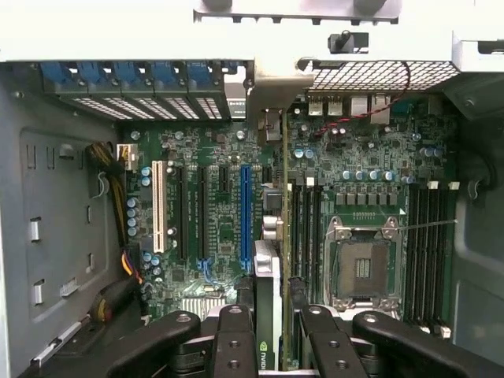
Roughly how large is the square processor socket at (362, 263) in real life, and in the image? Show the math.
True size ≈ 5.6 cm
Opposite edges: (362, 297), (363, 241)
Apparent size = √((363 - 362)² + (297 - 241)²) = 56 px
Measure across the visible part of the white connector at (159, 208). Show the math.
True size ≈ 8.5 cm
Opposite edges: (158, 160), (160, 252)
Apparent size = √((160 - 158)² + (252 - 160)²) = 92 px
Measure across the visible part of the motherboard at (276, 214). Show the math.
True size ≈ 31.6 cm
Opposite edges: (128, 218), (452, 211)
Apparent size = √((452 - 128)² + (218 - 211)²) = 324 px
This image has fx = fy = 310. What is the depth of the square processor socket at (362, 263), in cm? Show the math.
Depth = focal length × true size / apparent size = 310 × 5.6 / 56 = 31.0 cm
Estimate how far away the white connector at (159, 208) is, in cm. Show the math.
Depth = focal length × true size / apparent size = 310 × 8.5 / 92 = 28.6 cm
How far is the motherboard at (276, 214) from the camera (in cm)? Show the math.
Depth = focal length × true size / apparent size = 310 × 31.6 / 324 = 30.2 cm
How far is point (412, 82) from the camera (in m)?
0.23
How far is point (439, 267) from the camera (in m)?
0.30
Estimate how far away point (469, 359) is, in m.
0.08
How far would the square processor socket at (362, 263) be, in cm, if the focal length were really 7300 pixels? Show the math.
Depth = focal length × true size / apparent size = 7300 × 5.6 / 56 = 730.0 cm
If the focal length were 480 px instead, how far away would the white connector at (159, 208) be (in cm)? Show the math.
Depth = focal length × true size / apparent size = 480 × 8.5 / 92 = 44.3 cm
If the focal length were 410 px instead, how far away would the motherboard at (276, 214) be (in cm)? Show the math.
Depth = focal length × true size / apparent size = 410 × 31.6 / 324 = 40.0 cm
